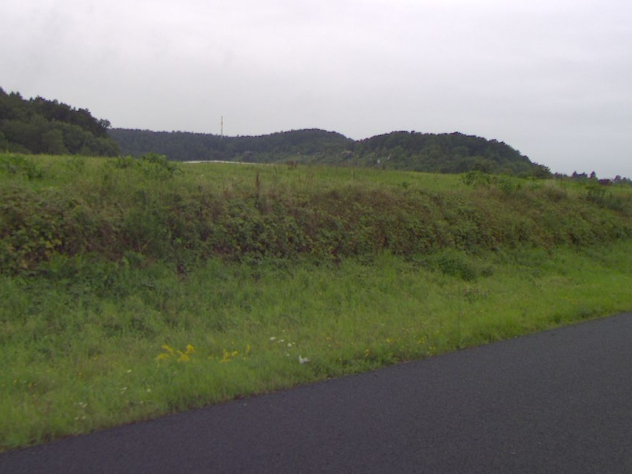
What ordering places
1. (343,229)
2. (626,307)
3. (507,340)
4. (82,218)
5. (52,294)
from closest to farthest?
1. (52,294)
2. (507,340)
3. (82,218)
4. (626,307)
5. (343,229)

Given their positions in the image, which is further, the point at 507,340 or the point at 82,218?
the point at 82,218

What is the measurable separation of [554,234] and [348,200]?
360 inches

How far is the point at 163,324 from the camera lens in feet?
29.2

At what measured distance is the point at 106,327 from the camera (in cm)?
813

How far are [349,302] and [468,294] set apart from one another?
309 centimetres

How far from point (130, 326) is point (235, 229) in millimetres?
4352

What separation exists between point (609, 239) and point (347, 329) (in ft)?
64.4

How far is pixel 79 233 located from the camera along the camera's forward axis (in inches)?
390

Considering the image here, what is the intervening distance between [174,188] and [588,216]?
19.0 meters

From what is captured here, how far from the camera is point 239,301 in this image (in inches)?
402

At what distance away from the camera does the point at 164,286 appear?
9809 mm

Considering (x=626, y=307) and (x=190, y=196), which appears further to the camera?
(x=626, y=307)

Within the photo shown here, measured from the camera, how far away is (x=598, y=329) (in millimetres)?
10485

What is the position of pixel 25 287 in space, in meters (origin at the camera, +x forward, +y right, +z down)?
(8.64, -3.99, 0.68)

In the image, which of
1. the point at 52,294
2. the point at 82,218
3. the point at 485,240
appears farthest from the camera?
the point at 485,240

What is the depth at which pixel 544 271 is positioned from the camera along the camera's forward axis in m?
18.9

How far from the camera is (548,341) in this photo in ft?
29.8

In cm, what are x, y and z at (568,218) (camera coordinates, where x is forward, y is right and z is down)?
(2495, 857, -63)

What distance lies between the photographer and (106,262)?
9501mm

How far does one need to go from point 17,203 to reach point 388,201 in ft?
33.0

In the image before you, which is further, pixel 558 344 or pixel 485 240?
pixel 485 240

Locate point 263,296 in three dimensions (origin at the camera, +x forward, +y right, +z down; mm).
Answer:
(10798, -869, 937)
